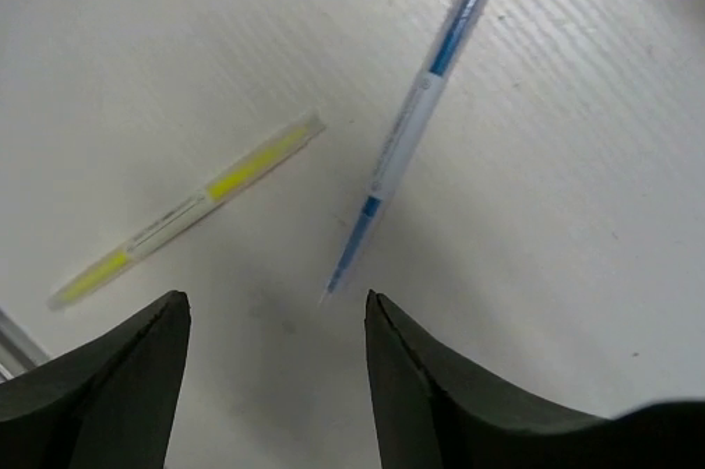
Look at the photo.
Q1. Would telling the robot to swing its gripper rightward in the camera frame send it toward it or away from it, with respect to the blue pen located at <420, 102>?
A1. toward it

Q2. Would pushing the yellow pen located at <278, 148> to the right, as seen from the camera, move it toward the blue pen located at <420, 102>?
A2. yes

